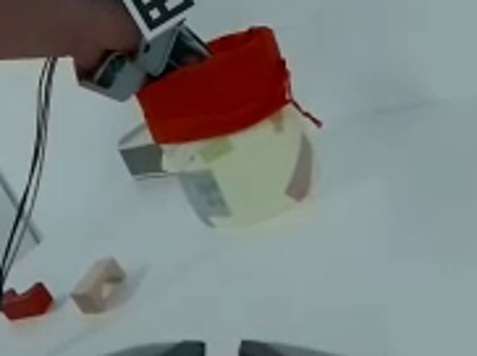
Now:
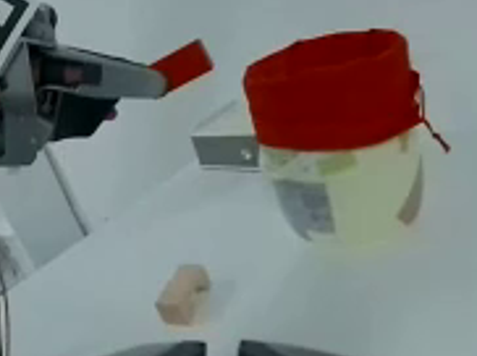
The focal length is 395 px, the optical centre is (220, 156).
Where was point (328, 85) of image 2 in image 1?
[197, 80]
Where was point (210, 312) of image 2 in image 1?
[120, 301]
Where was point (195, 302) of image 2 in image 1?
[107, 292]
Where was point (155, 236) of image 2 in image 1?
[86, 244]
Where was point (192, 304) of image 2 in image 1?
[104, 294]
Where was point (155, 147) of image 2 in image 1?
[94, 166]
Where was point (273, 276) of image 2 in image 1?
[179, 261]
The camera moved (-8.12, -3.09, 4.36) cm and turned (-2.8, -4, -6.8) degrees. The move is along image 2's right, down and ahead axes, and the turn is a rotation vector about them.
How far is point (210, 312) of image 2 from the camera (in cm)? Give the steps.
Same point in image 1: (120, 301)
Lens distortion: too large to triangulate
Depth by eye ≈ 36.8 cm
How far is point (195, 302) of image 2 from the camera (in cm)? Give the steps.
Same point in image 1: (107, 292)
Lens distortion: too large to triangulate
Depth by eye ≈ 37.3 cm
